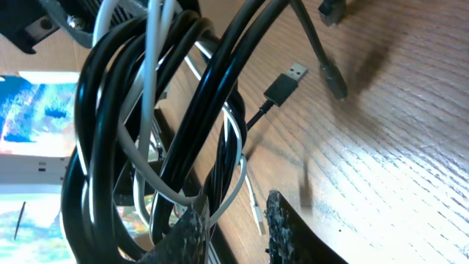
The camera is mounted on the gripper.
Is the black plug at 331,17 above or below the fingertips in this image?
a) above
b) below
a)
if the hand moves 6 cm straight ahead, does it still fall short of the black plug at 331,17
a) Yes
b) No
a)
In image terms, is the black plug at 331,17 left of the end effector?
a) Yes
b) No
b)
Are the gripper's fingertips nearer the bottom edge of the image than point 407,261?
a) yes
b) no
b)
